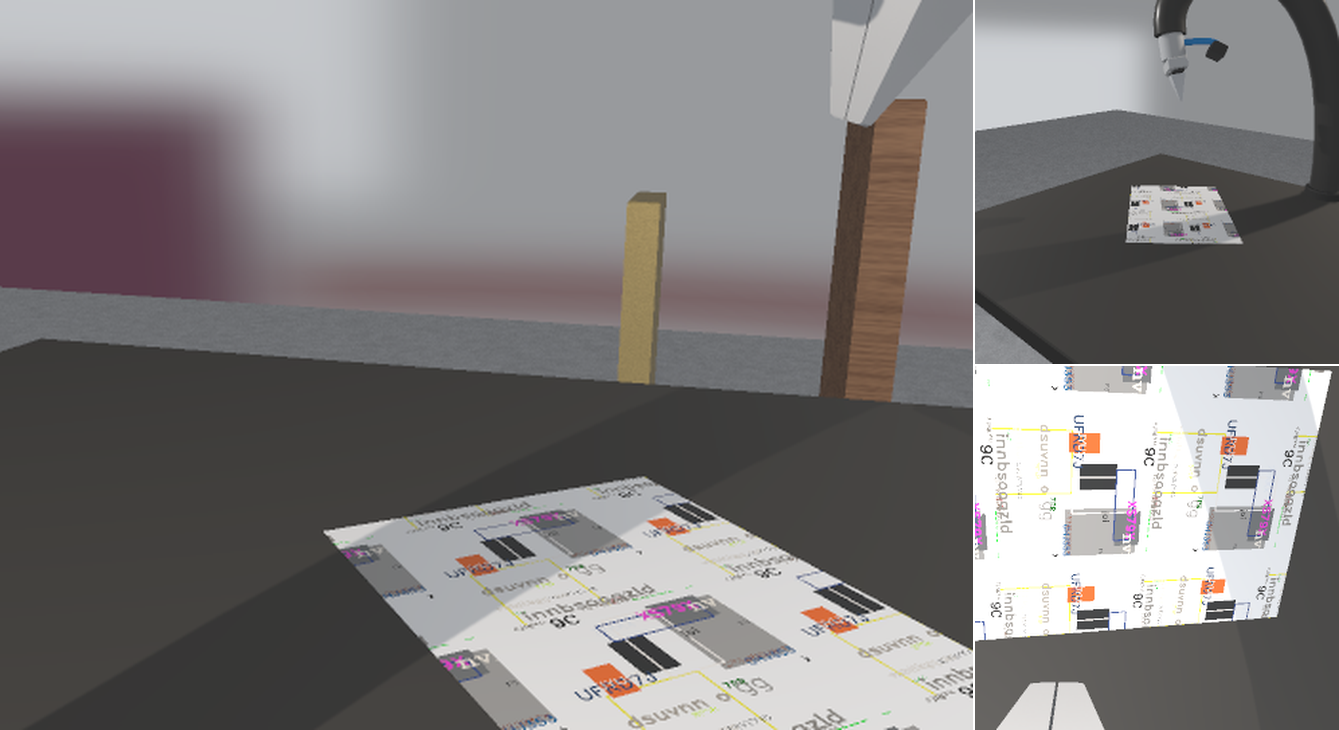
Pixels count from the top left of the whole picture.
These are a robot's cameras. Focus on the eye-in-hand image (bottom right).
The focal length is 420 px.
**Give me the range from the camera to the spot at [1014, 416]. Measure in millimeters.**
Approximately 280 millimeters.

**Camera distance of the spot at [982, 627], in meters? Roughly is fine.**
The depth is 0.32 meters.

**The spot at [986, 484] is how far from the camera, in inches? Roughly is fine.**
Maybe 11 inches.

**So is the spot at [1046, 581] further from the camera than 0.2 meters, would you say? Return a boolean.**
True

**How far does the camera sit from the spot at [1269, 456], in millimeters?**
It's 361 millimeters away.

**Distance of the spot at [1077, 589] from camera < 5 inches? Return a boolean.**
False

